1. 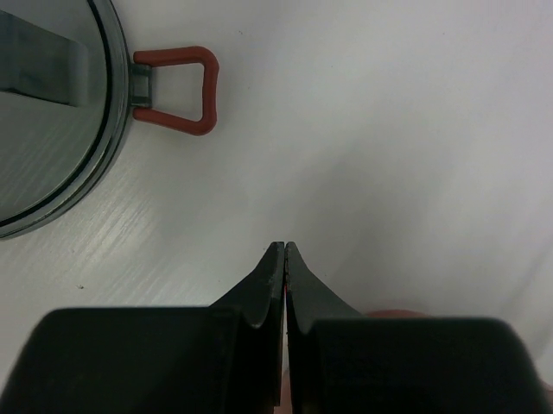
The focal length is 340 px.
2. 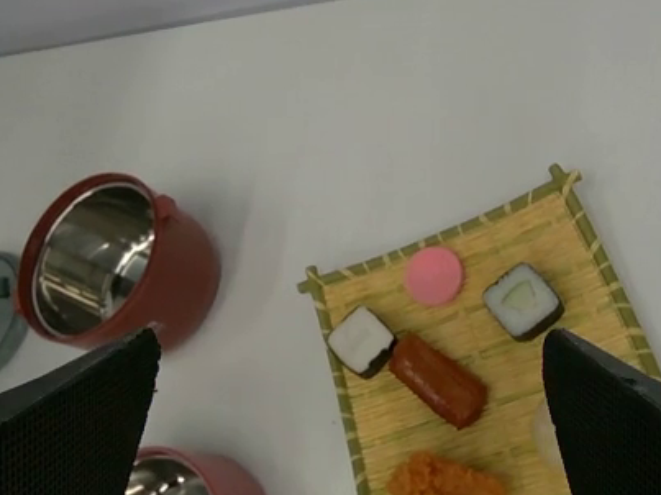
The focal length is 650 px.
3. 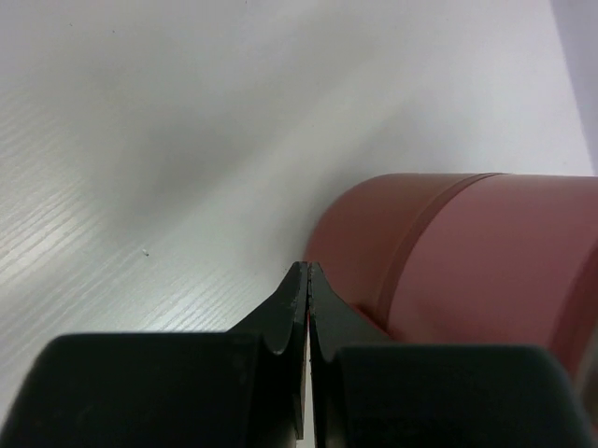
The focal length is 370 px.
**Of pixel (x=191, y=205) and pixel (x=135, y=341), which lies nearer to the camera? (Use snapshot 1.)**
pixel (x=135, y=341)

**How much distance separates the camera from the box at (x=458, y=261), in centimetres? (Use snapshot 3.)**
13

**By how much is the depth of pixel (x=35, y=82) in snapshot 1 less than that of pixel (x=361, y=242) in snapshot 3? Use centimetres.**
7

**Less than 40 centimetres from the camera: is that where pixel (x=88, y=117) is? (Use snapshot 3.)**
Yes

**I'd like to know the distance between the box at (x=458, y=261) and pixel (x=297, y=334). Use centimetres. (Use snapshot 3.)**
8

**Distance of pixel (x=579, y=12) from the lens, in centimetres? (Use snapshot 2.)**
51

